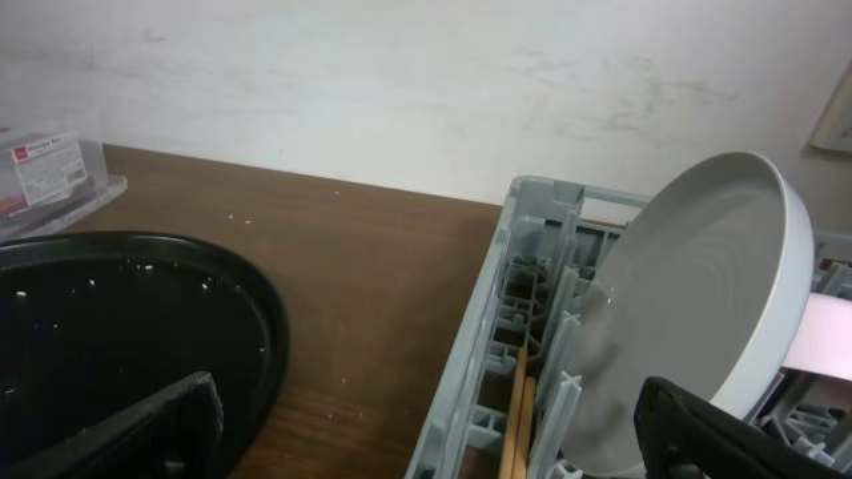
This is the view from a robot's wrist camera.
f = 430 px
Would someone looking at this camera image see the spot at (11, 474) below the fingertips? yes
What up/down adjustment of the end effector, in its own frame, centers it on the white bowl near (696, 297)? down by 53 mm
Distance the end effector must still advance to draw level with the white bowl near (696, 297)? 126 mm
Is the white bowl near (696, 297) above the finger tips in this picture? yes
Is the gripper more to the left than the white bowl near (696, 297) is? yes
